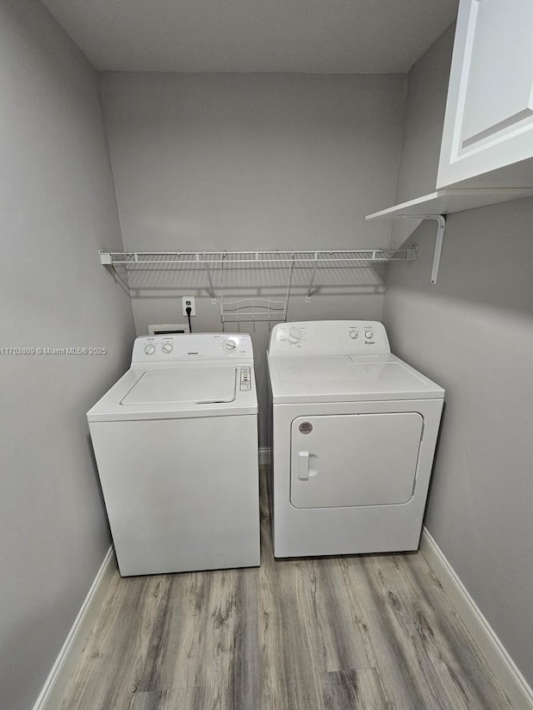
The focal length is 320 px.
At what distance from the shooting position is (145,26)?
4.37 ft

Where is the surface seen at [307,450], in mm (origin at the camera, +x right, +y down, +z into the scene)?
(184, 422, 1433)

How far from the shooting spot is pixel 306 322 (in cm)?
192

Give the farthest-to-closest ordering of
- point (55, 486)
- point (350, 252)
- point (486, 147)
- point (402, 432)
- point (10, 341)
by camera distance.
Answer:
point (350, 252) → point (402, 432) → point (55, 486) → point (10, 341) → point (486, 147)

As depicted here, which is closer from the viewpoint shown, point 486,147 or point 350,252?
point 486,147

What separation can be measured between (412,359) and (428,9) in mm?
1485

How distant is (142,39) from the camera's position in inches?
55.6

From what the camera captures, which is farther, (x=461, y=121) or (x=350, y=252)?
(x=350, y=252)

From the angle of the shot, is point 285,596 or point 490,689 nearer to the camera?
point 490,689

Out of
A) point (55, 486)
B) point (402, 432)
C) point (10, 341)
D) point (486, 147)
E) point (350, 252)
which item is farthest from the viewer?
point (350, 252)

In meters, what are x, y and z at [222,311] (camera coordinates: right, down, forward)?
(-0.28, -0.28, 2.07)

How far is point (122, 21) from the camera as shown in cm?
130

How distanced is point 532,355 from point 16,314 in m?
1.65

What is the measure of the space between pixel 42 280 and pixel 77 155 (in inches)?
26.5

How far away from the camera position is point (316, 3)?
4.00 ft

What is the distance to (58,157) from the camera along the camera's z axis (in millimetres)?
1285

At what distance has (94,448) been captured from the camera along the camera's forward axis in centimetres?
134

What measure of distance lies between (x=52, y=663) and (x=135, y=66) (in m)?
2.58

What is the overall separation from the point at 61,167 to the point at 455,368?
184cm

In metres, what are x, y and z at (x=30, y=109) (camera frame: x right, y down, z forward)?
(-0.82, -0.86, 1.13)

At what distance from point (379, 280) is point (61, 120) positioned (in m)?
1.81

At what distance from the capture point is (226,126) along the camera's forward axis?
176cm

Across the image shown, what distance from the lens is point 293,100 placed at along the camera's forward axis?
173 centimetres
